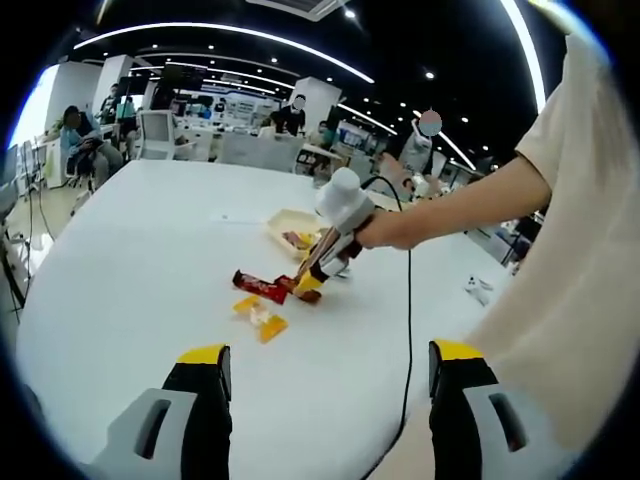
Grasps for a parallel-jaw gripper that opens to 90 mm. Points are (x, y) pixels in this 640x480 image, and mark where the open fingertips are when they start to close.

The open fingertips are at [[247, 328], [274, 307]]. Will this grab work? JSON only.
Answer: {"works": true}

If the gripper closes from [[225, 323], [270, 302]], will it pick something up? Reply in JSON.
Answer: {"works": true}

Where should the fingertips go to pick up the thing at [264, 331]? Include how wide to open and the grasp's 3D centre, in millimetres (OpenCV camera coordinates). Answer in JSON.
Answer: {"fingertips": [[247, 328], [274, 307]], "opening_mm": 63, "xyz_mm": [-96, 106, 298]}

